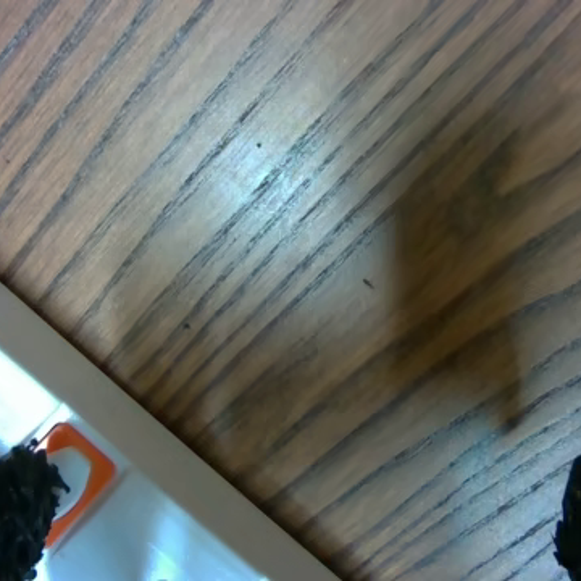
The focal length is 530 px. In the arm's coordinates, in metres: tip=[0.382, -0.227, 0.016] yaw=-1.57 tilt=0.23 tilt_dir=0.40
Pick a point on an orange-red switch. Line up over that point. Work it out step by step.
Orange-red switch: pixel (79, 462)
Spot straight below the gripper: (321, 423)
Offset right in the image ~ -0.045 m
Offset up in the image ~ 0.000 m
Image right, in the arm's axes = (cos(yaw), sin(yaw)) = (cos(-1.57), sin(-1.57)) = (0.001, -1.000)
Image up, in the arm's axes = (-sin(yaw), cos(yaw)) = (1.000, 0.001)
Move = offset right * image right + offset up * image up = -0.045 * (0.001, -1.000) + 0.000 * (1.000, 0.001) = (0.000, 0.045) m
New position = tip + move = (0.382, -0.227) + (0.000, 0.045) = (0.382, -0.182) m
Distance to move = sqrt(0.000**2 + 0.045**2) = 0.045 m
Lined up before moving (within 0.02 m)? 0.045 >= 0.02, so no
